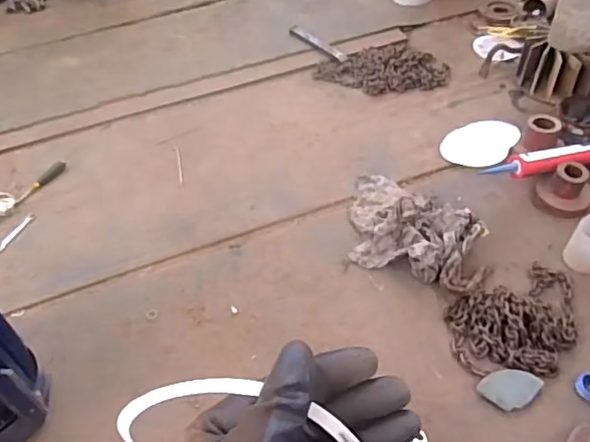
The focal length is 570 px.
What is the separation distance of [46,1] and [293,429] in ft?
6.93

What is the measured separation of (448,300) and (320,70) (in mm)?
842

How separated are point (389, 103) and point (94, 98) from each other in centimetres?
84.8

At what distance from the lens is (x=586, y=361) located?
3.474 ft

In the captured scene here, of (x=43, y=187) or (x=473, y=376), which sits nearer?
(x=473, y=376)

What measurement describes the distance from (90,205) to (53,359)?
1.337 ft

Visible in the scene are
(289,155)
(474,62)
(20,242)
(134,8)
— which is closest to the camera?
(20,242)

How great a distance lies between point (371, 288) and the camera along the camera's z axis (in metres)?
1.17

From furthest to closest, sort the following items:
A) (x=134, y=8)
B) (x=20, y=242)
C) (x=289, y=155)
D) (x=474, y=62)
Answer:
(x=134, y=8), (x=474, y=62), (x=289, y=155), (x=20, y=242)

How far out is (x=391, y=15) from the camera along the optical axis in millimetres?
1909

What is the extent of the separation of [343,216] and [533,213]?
429 millimetres

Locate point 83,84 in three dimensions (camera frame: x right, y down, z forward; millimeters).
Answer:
(-628, -405, 1674)

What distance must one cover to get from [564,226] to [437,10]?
38.91 inches

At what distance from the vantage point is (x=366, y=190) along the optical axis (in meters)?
1.35

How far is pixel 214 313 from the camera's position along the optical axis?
113.7 cm

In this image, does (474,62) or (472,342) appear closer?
(472,342)

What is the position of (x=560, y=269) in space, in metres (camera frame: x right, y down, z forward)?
(0.550, 0.101, 1.196)

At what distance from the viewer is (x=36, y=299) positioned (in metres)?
1.18

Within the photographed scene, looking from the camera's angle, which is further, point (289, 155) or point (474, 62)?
point (474, 62)

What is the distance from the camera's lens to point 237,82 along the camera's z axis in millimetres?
1652

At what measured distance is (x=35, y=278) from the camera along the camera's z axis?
1224 millimetres

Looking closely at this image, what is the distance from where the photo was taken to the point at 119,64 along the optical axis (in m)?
1.73

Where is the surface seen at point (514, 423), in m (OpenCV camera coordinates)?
(0.376, 0.348, 0.987)
